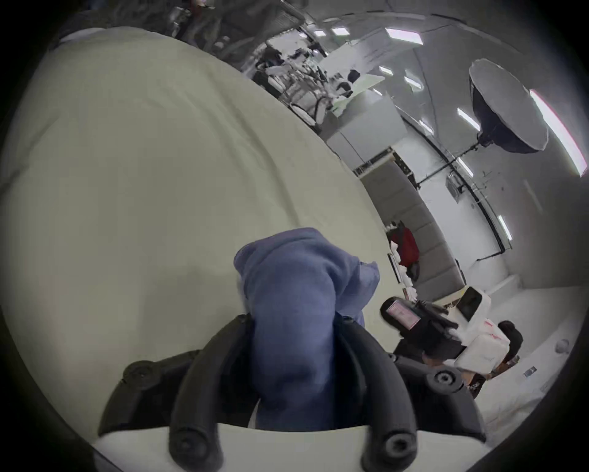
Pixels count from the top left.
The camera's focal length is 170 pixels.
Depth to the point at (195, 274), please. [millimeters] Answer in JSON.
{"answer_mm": 119}
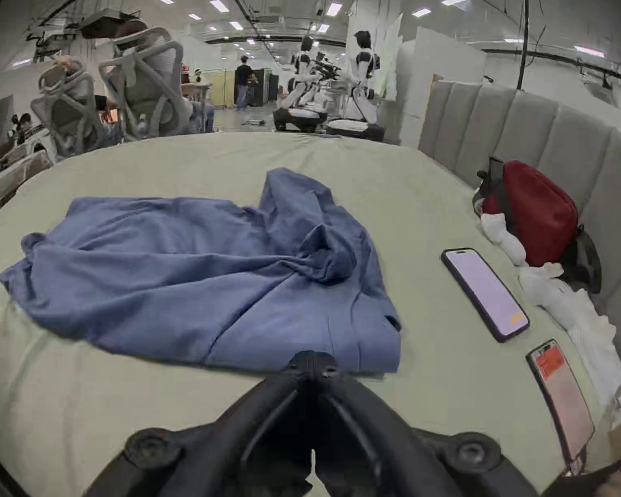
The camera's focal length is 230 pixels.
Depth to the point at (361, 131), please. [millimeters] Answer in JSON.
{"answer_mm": 2434}
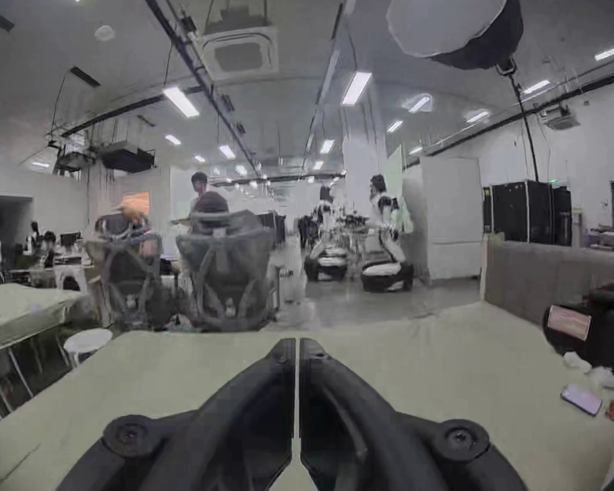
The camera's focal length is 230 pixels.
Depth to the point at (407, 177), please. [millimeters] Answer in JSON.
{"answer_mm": 3462}
